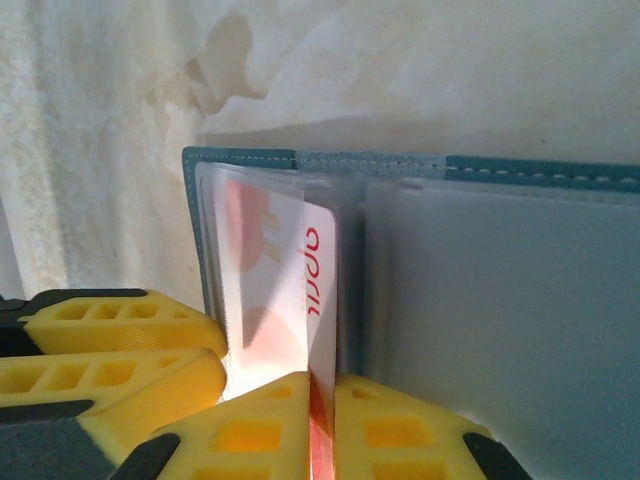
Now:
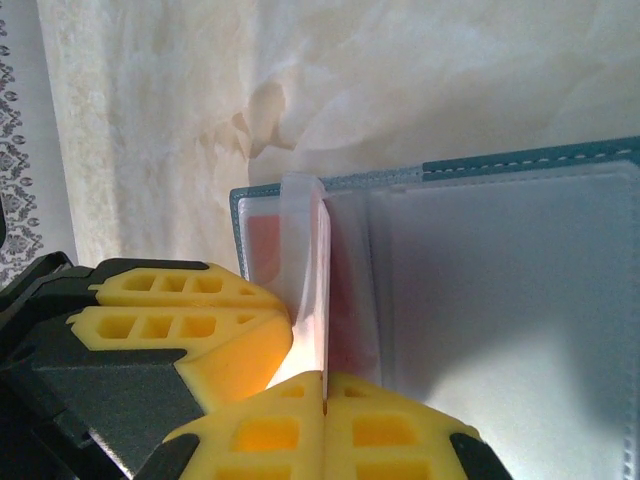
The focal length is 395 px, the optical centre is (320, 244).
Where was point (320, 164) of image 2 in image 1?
[301, 113]
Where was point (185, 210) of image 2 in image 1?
[134, 186]
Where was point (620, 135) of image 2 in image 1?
out of view
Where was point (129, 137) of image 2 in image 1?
[62, 104]
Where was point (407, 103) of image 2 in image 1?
[420, 19]
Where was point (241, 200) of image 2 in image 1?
[198, 164]
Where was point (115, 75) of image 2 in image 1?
[38, 29]
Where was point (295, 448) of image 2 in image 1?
on the gripper
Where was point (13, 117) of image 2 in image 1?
out of view
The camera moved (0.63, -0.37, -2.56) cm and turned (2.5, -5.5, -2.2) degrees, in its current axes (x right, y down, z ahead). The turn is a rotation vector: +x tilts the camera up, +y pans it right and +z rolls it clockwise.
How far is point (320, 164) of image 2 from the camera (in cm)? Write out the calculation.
In image 1: (301, 113)
Lens distortion: small
Without the rotation = (301, 113) rotated by (-2.5, 5.5, 2.2) degrees = (344, 132)
Parallax in y = 132 - 164 = -32 px
Pixels from centre = 132 - 244 = -112 px
Depth = (focal length * move down - pixels from centre * move ahead) / parallax = (395 * (-0.37) - (-112) * (-2.56)) / (-32) = (-146.15 - 286.72) / (-32) = -432.87 / (-32) = 13.5 cm
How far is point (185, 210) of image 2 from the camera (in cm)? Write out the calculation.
In image 1: (134, 186)
Lens distortion: small
Without the rotation = (134, 186) rotated by (-2.5, 5.5, 2.2) degrees = (181, 199)
Parallax in y = 199 - 210 = -11 px
Pixels from centre = 199 - 244 = -45 px
Depth = (focal length * move down - pixels from centre * move ahead) / parallax = (395 * (-0.37) - (-45) * (-2.56)) / (-11) = (-146.15 - 115.2) / (-11) = -261.35 / (-11) = 23.8 cm
